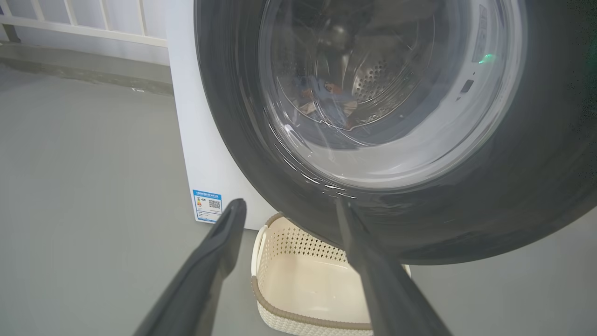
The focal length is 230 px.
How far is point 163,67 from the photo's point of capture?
3.586ft

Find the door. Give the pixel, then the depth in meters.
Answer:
(224, 93), 0.350 meters

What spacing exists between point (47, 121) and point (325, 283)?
113.4 cm

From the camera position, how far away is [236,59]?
32.8 cm

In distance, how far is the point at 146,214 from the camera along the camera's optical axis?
23.17 inches

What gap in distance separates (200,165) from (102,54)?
3.550 ft

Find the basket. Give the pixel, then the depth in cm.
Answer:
(302, 285), 52.1 cm

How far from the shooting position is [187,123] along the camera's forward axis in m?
0.418

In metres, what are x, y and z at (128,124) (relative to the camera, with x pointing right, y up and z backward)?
(-0.662, 0.152, -0.890)

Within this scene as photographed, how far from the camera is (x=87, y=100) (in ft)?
3.148

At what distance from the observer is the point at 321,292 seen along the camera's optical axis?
515 millimetres

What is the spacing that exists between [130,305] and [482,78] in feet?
2.427

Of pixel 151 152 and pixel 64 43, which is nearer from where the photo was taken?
pixel 151 152

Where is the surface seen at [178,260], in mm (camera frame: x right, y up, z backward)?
(-265, -218, -508)

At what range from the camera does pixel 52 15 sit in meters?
0.930

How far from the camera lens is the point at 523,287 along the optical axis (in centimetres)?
59.7

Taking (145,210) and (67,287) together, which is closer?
(67,287)

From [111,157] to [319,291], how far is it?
0.760m
